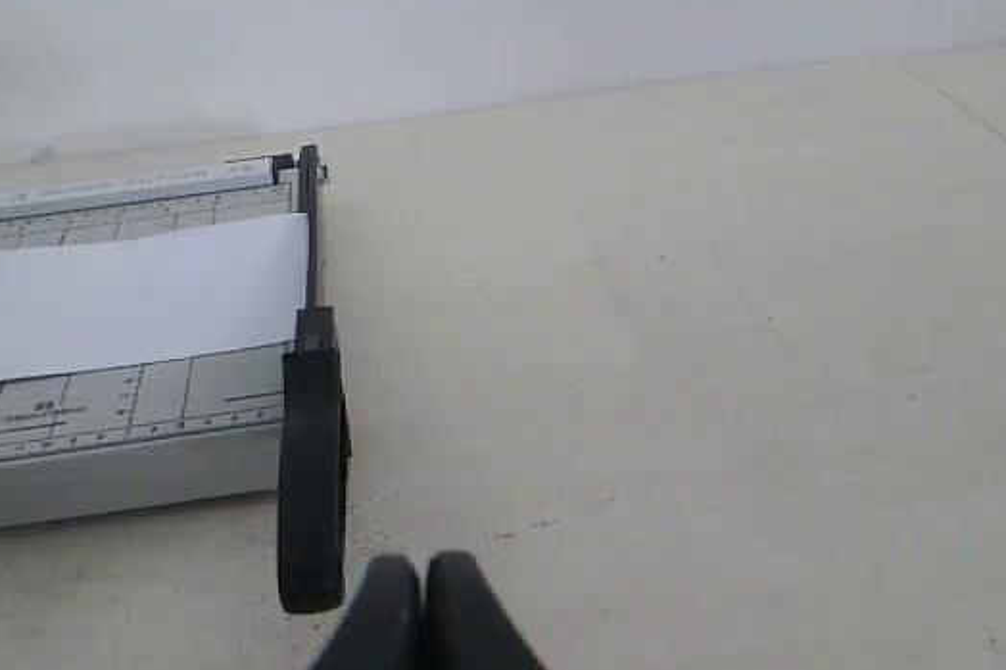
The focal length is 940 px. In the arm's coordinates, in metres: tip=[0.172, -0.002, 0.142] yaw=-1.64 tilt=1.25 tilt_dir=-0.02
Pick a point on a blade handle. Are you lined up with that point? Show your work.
Blade handle: pixel (311, 477)
Going straight down, the gripper lands: below the image
Offset right in the image ≈ -0.045 m
Offset up in the image ≈ 0.128 m
Image right, in the arm's axes = (cos(yaw), sin(yaw)) = (cos(-1.64), sin(-1.64)) = (-0.069, -0.998)
Image up, in the arm's axes = (-sin(yaw), cos(yaw)) = (0.998, -0.069)
Move = offset right × image right + offset up × image up = -0.045 × (-0.069, -0.998) + 0.128 × (0.998, -0.069) = (0.131, 0.036) m
Goal = tip + move = (0.172, -0.002) + (0.131, 0.036) = (0.303, 0.034) m
Length of the move = √(0.131² + 0.036²) = 0.136 m
Lined up (within 0.02 m)? 0.136 ≥ 0.02, so no
